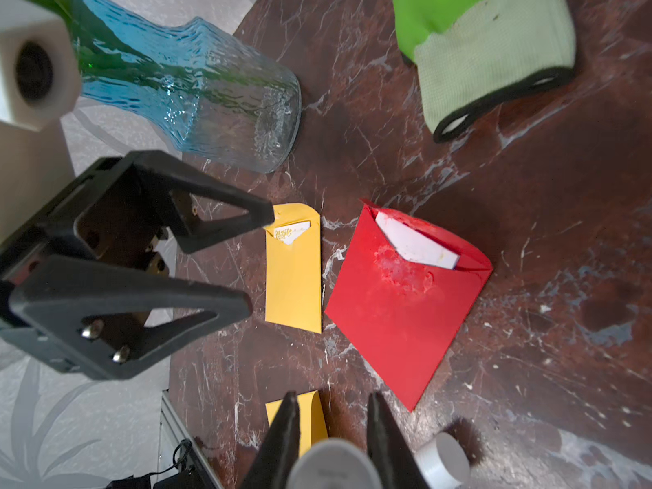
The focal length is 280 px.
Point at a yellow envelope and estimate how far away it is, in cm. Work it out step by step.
Position in the image: (293, 296)
Edge pixels: (292, 203), (293, 326)
Size in pixels = √((293 − 292)² + (326 − 203)²) = 123 px
Physical size ≈ 12.7 cm
Depth = focal length × physical size / size in pixels = 280 × 12.7 / 123 = 28.9 cm
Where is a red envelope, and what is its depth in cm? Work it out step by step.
Position in the image: (399, 306)
Edge pixels: (361, 354), (434, 225)
Size in pixels = √((434 − 361)² + (354 − 225)²) = 148 px
Physical size ≈ 11.6 cm
Depth = focal length × physical size / size in pixels = 280 × 11.6 / 148 = 21.9 cm
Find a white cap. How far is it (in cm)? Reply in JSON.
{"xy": [439, 457], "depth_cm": 15.8}
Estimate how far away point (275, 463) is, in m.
0.063
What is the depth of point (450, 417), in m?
0.177
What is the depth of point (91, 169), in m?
0.159
